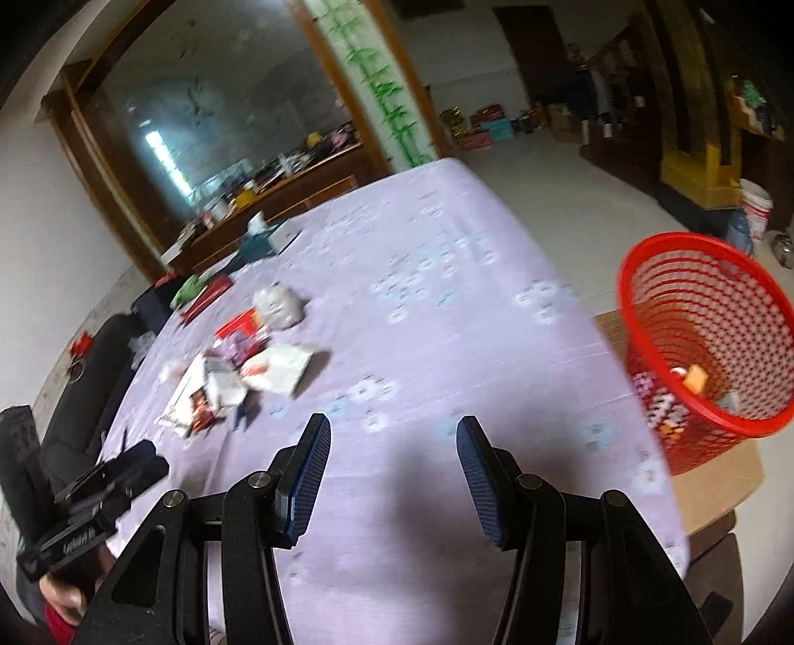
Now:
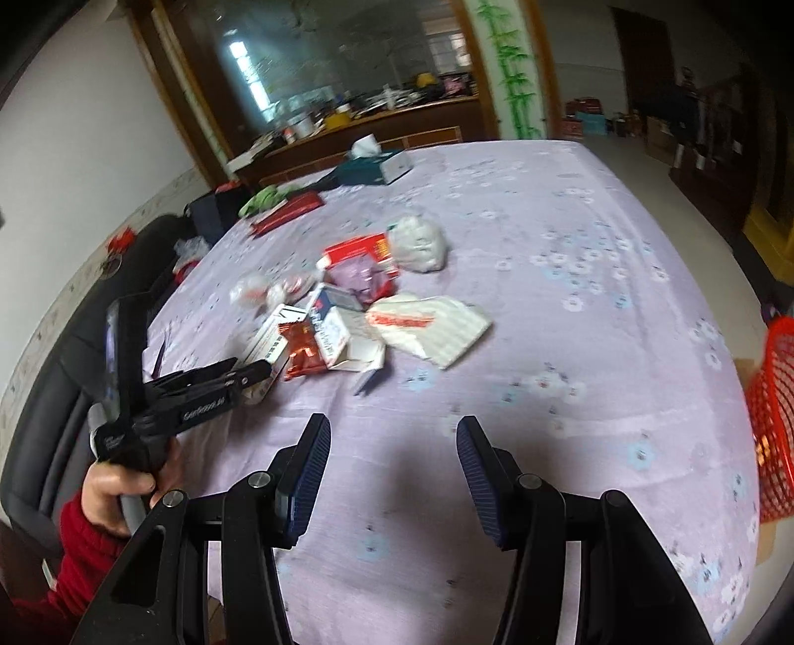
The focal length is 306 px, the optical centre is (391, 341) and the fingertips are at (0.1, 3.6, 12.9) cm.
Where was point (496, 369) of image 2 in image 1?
[329, 387]
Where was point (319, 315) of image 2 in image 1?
[206, 381]
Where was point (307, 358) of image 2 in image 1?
[206, 413]
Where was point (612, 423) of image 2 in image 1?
[422, 408]
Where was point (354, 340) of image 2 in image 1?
[223, 392]
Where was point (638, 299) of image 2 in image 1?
[464, 289]
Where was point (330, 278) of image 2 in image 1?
[212, 352]
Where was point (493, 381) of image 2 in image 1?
[326, 398]
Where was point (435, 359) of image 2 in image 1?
[282, 391]
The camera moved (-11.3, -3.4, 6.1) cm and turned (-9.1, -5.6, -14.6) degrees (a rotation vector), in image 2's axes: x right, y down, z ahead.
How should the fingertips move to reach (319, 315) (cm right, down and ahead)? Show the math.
Same point in image 1: (206, 381)
Lens distortion: too large to triangulate
Depth by eye ≈ 25.7 cm
Right of the camera ≈ -6.2 cm
Down from the camera ≈ -2.3 cm
From the fingertips = (right, down, depth) - fingertips = (-6.2, -2.3, 25.7) - (0.1, 3.6, 12.9) = (-6.3, -5.9, 12.8) cm
Between the fingers? no
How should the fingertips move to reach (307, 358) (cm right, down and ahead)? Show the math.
Same point in image 1: (206, 413)
Lens distortion: too large to triangulate
Depth by eye ≈ 25.8 cm
Right of the camera ≈ -7.3 cm
Down from the camera ≈ 1.4 cm
From the fingertips = (right, down, depth) - fingertips = (-7.3, 1.4, 25.8) - (0.1, 3.6, 12.9) = (-7.4, -2.2, 12.9) cm
Between the fingers? no
